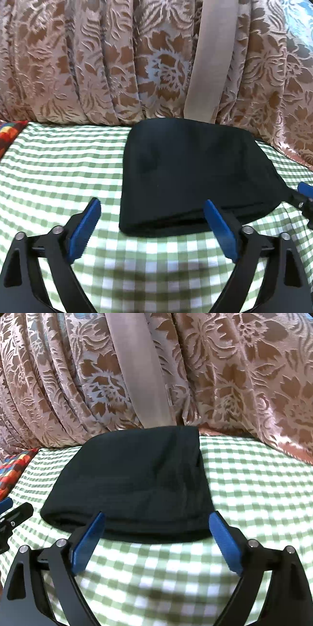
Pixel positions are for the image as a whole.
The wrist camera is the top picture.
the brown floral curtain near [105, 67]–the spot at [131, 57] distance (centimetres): 7
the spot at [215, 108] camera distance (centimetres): 39
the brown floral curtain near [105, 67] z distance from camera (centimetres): 30
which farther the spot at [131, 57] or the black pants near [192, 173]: spot at [131, 57]
